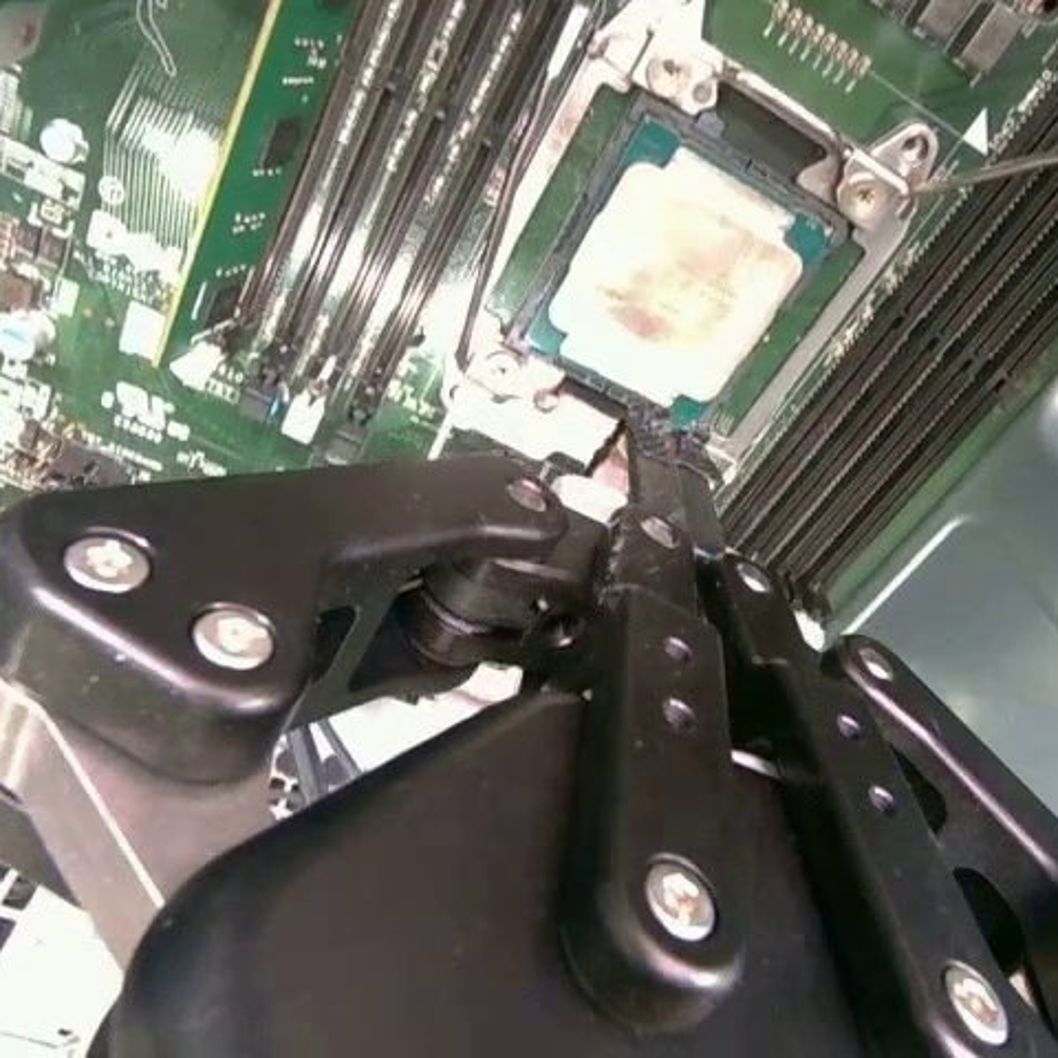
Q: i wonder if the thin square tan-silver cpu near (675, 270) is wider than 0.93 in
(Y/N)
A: Y.
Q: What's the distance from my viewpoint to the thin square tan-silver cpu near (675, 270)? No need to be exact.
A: Around 18 cm.
